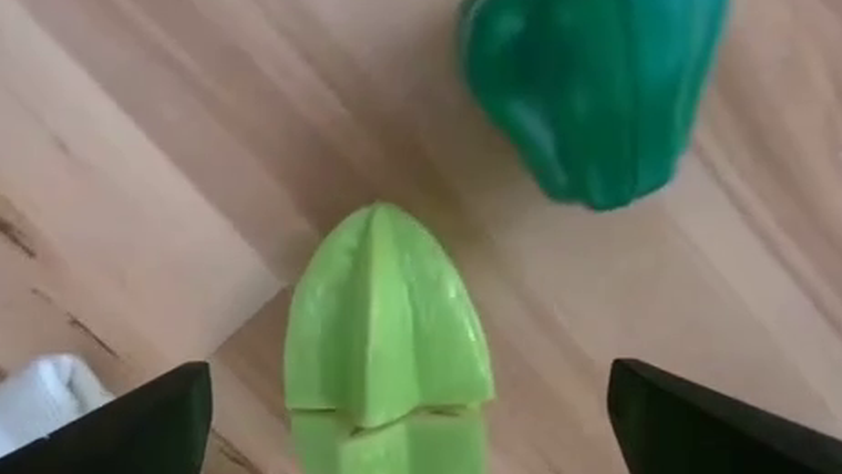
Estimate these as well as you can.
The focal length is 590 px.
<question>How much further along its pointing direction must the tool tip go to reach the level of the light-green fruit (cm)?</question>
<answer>about 1.7 cm</answer>
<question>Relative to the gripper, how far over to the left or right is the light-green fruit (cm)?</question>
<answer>left by 0.5 cm</answer>
